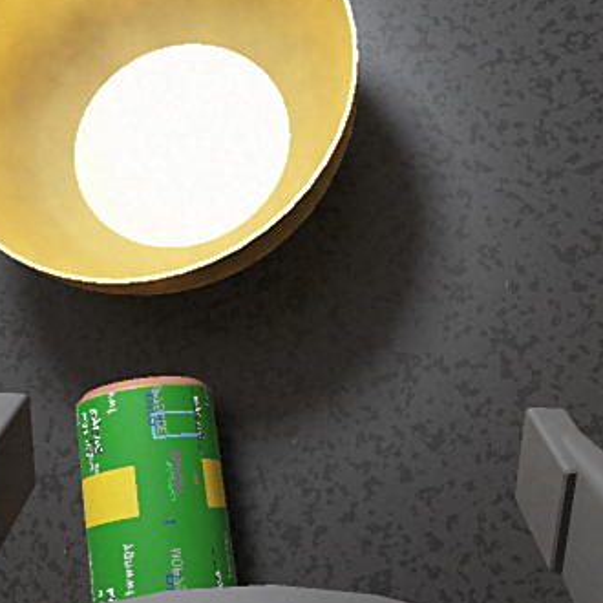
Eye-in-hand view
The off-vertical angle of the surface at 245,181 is 90°.
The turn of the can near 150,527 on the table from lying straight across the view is 81°.
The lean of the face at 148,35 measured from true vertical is 55°.
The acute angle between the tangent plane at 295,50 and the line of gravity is 47°.
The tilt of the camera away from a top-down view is 18°.
